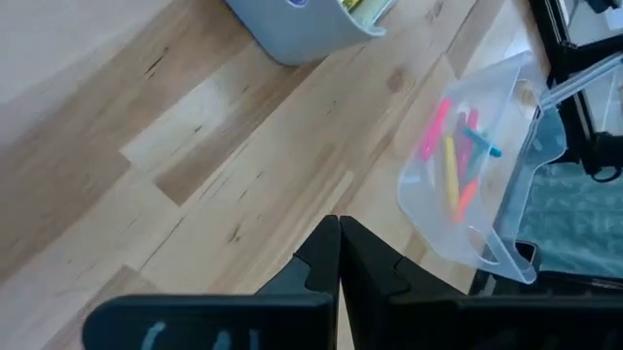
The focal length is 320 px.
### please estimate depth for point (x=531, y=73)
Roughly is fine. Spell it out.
three hundred twenty-three millimetres

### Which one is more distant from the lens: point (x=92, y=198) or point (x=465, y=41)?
point (x=465, y=41)

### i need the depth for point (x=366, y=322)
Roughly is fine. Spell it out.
seventy-three millimetres

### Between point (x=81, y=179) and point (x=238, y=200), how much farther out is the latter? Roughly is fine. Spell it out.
forty-nine millimetres

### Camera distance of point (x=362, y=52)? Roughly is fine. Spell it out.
two hundred seventy-four millimetres

